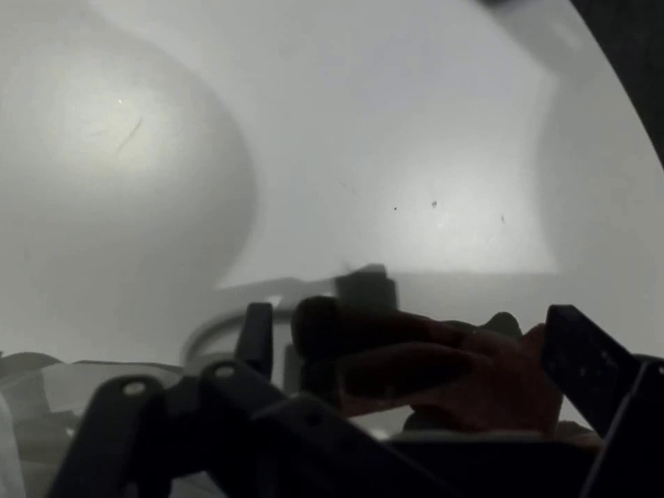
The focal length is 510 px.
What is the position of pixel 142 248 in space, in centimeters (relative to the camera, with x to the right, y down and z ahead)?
(-9.1, 0.0, 24.1)

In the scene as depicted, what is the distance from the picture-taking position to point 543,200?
0.261m

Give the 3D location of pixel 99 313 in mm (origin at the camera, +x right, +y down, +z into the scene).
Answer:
(-112, 31, 241)

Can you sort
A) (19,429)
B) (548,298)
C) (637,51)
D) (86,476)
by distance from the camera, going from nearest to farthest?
1. (86,476)
2. (19,429)
3. (548,298)
4. (637,51)

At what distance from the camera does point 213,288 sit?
0.810 feet

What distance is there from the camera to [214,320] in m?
0.249

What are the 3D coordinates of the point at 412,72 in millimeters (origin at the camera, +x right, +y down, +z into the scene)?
(39, -86, 248)

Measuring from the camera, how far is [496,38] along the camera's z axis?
251 mm

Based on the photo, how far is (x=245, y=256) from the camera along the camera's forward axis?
0.811 feet

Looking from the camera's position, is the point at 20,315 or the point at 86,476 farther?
the point at 20,315

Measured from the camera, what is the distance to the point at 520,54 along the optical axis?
253 millimetres

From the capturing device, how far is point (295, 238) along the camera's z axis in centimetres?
24.9

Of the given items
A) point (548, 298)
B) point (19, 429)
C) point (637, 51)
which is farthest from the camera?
point (637, 51)

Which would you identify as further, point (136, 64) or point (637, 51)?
point (637, 51)

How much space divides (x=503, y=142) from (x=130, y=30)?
0.609ft

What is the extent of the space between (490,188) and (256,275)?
12.4 cm

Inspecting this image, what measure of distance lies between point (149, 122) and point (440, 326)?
0.550ft

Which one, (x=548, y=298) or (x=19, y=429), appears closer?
(x=19, y=429)

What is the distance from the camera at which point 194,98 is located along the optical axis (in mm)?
237

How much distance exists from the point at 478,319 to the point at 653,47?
119.2 cm

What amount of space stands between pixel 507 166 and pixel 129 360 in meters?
0.210

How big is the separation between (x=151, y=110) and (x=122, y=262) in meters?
0.074

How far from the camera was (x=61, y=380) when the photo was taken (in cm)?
23.6
